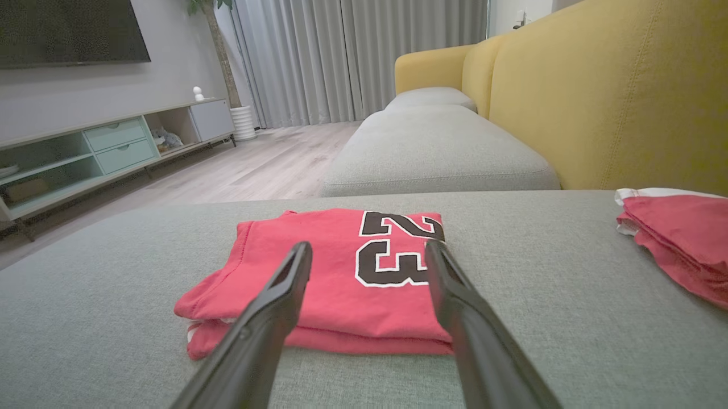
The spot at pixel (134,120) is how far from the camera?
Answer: 1.929 metres
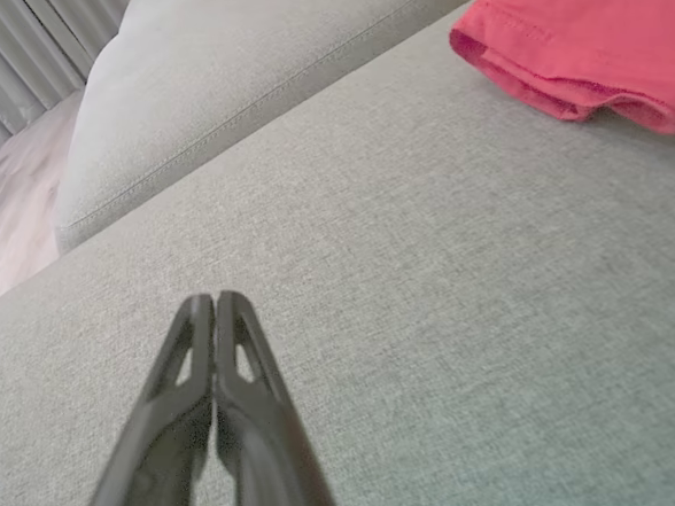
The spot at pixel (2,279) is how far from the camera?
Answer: 1.544 metres
